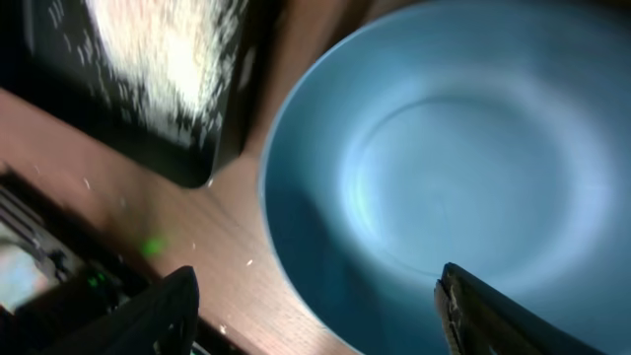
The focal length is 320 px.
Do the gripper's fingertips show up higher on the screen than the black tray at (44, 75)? no
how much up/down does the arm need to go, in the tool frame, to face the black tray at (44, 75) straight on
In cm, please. 3.3 cm up
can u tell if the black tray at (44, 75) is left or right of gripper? left
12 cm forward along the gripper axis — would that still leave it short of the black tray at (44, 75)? yes
